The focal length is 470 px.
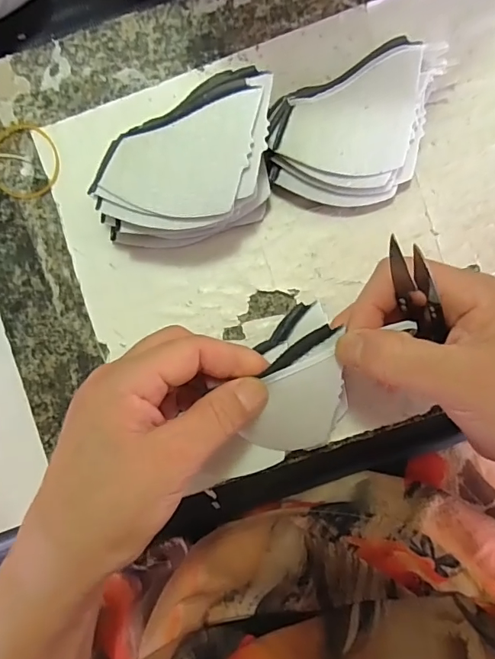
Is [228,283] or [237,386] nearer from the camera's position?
[237,386]

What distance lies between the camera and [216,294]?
0.964ft

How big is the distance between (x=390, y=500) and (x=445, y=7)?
13.70 inches

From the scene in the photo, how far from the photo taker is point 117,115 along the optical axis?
0.29 metres

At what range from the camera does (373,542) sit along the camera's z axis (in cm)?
33.7

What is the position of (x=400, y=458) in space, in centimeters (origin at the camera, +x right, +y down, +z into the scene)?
(13.3, 11.2, 41.0)

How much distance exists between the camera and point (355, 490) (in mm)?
399

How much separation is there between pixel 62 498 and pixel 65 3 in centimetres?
32.8

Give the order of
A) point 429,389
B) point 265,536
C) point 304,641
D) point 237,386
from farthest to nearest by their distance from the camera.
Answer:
point 265,536
point 304,641
point 237,386
point 429,389

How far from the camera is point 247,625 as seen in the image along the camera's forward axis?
0.28 metres

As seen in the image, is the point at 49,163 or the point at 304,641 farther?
the point at 49,163

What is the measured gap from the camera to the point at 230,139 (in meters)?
0.25

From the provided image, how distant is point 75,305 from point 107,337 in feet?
0.09

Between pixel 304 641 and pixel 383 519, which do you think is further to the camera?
pixel 383 519

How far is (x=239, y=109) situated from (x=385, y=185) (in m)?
0.10

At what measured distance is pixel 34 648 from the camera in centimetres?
18.6

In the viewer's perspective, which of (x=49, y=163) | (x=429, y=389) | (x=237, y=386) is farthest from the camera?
(x=49, y=163)

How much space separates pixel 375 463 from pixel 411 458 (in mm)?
31

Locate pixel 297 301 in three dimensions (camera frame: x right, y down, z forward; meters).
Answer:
(0.031, -0.018, 0.293)

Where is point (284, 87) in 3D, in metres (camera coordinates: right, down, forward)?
(0.023, -0.152, 0.296)

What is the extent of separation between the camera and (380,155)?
0.27 m

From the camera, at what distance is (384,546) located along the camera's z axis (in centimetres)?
33.3

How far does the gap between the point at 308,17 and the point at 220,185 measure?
0.14m
